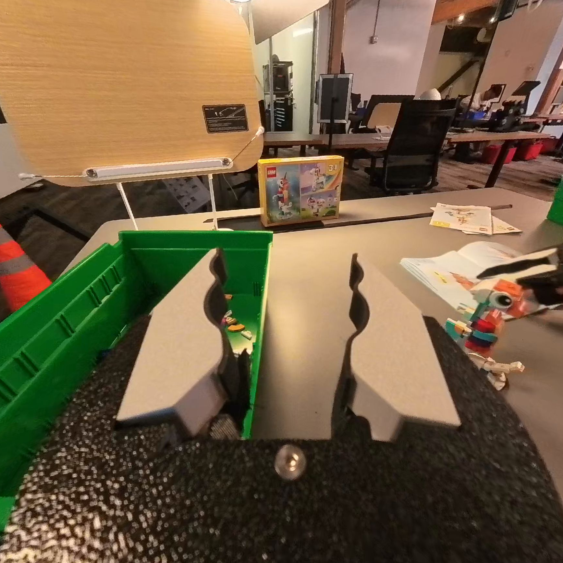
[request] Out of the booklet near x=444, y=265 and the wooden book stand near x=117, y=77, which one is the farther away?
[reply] The farther one is the booklet.
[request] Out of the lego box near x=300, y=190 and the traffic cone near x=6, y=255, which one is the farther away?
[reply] The farther one is the traffic cone.
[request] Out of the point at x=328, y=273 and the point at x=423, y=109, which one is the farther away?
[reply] The farther one is the point at x=423, y=109.
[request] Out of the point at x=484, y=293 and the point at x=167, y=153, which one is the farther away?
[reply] The farther one is the point at x=167, y=153.
